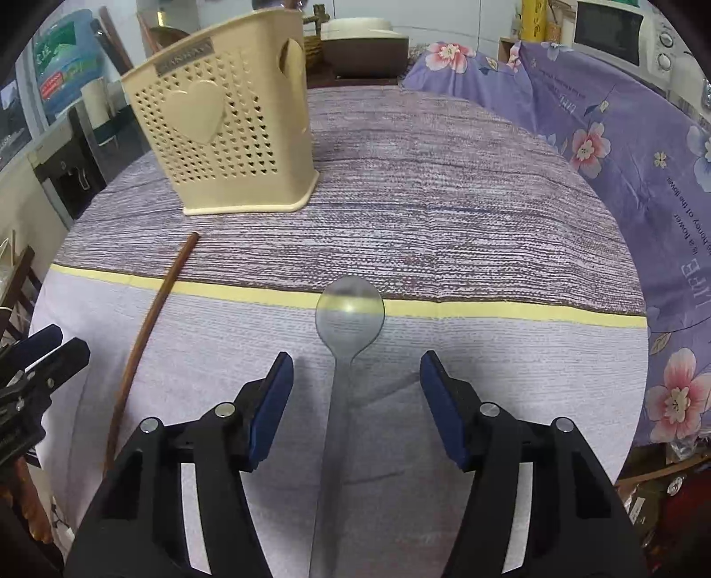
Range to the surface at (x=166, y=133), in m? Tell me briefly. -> From the viewpoint of this photo, the surface at (x=166, y=133) is 0.150 m away.
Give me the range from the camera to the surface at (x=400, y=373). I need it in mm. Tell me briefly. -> The depth of the surface at (x=400, y=373) is 127 mm.
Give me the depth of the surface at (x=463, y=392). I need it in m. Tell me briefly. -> The surface at (x=463, y=392) is at a depth of 0.084 m.
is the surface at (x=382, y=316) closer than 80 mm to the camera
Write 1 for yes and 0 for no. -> 0
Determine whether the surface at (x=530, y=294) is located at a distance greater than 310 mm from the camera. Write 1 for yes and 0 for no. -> 0
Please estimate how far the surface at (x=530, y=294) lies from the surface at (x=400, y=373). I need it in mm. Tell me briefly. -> The Euclidean distance from the surface at (x=530, y=294) to the surface at (x=400, y=373) measures 96 mm.
